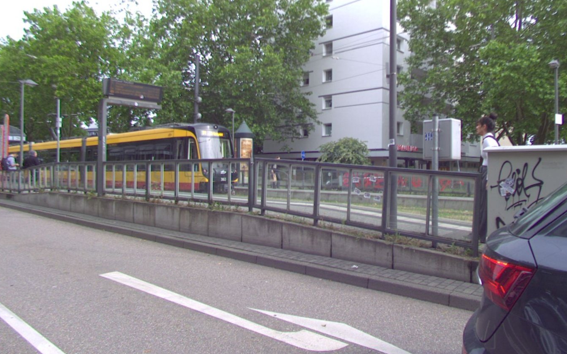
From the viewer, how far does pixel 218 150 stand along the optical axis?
21641 mm

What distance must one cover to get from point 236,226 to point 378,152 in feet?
102

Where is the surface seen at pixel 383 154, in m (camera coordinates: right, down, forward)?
(8.88, -1.90, 36.35)

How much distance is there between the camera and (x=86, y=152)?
27.6 metres

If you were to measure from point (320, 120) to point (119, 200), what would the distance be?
34.7 m

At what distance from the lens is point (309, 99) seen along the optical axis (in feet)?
147

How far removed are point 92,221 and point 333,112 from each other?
34.1 meters

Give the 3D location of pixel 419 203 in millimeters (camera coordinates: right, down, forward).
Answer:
(4717, 889, 14269)

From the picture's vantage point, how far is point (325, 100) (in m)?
43.9

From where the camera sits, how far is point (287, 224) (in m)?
6.54

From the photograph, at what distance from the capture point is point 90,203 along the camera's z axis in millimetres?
11982

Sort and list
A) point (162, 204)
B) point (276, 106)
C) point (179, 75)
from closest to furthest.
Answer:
point (162, 204) < point (179, 75) < point (276, 106)

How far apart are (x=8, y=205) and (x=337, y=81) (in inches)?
1263

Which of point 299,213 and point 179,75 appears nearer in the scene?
point 299,213

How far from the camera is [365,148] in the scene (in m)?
33.8

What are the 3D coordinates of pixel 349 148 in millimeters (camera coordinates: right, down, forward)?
(5352, -2261, 33571)

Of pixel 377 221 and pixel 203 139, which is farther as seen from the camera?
pixel 203 139

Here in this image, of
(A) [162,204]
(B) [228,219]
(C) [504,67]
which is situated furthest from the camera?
(C) [504,67]

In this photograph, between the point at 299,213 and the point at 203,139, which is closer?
the point at 299,213

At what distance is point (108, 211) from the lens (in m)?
11.1

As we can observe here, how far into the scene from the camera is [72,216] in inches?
467

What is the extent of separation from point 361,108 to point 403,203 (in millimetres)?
26724

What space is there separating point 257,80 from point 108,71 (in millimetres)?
24467
